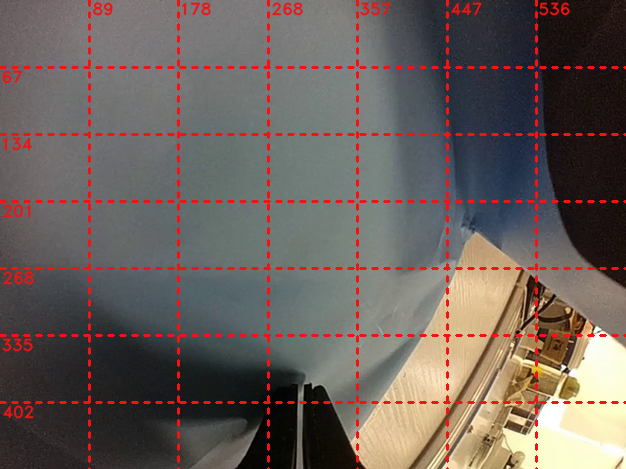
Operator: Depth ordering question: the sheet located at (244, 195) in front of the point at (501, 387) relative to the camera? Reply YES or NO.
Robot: YES.
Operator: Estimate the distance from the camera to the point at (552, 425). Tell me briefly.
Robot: Maybe 3100 millimeters.
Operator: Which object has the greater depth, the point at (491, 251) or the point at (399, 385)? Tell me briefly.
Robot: Probably the point at (491, 251).
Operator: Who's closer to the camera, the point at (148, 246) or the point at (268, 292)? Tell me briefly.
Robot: The point at (148, 246), I think.
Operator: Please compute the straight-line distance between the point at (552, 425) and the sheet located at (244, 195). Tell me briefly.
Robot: That's roughly 5277 millimeters.
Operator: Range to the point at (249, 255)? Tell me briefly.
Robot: About 77 millimeters from the camera.
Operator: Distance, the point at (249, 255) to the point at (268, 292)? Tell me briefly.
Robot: 12 millimeters
